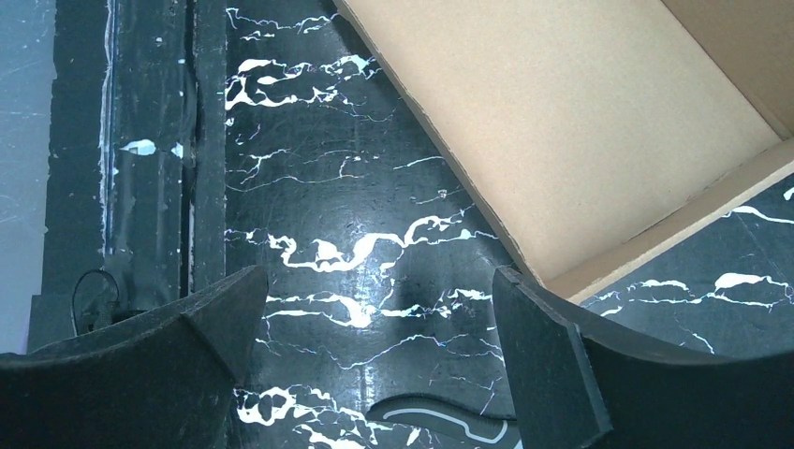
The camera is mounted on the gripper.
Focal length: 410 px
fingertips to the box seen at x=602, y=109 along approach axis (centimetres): 14.9
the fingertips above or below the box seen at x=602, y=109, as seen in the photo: below
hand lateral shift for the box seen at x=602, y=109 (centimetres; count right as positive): 14.6
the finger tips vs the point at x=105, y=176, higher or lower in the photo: lower
